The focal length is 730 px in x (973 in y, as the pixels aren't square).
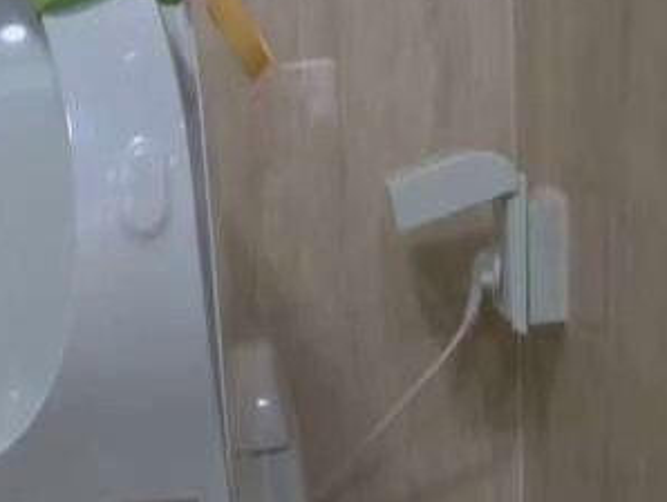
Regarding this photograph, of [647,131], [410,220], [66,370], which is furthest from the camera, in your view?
[410,220]

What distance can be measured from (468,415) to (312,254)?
0.746 feet

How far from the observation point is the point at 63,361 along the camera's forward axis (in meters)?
0.45

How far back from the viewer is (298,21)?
0.83 metres

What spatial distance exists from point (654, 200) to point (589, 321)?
142 mm

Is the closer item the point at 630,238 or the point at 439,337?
the point at 630,238

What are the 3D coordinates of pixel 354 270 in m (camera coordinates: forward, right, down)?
(0.850, 0.019, 0.016)

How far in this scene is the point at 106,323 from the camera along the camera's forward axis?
44.6 centimetres

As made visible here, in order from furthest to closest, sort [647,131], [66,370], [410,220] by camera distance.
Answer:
[410,220] → [647,131] → [66,370]

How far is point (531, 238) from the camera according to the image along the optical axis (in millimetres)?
710

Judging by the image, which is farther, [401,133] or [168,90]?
[401,133]

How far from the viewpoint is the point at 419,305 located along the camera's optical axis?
33.73 inches

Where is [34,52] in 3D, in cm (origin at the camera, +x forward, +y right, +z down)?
(52.4, -22.6, -11.3)

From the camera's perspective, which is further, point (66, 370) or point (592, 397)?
point (592, 397)

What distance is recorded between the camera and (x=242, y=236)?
0.84 metres

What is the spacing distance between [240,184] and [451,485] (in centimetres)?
35.7

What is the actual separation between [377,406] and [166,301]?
1.483 ft

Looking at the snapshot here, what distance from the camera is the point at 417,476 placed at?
861mm

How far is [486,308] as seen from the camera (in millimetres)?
856

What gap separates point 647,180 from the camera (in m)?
0.55

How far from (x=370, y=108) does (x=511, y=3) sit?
17.0cm

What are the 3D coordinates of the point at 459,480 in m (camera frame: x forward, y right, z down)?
(0.861, 0.141, 0.199)

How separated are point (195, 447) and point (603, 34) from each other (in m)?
0.40
